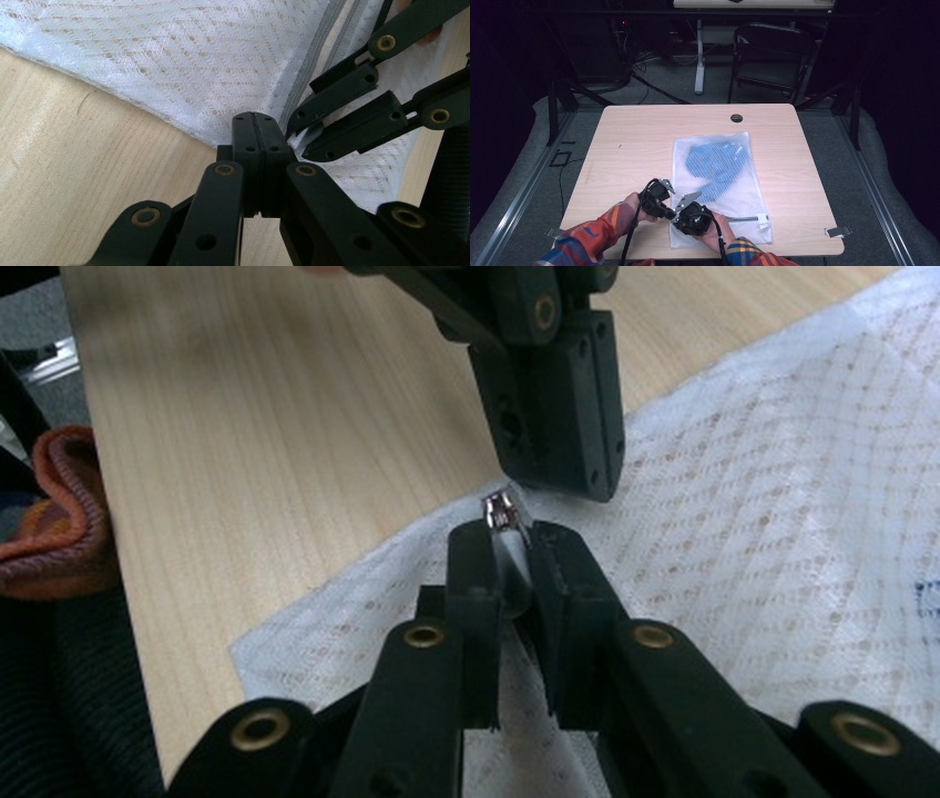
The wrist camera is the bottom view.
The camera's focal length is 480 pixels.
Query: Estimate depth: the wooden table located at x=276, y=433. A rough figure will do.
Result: 13 centimetres.
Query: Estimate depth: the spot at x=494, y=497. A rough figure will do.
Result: 10 centimetres.
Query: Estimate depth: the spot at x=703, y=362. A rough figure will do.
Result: 13 centimetres.
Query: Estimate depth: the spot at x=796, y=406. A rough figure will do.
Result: 12 centimetres.
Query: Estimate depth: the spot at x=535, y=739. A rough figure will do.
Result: 10 centimetres.
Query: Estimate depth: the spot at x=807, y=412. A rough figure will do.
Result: 12 centimetres.
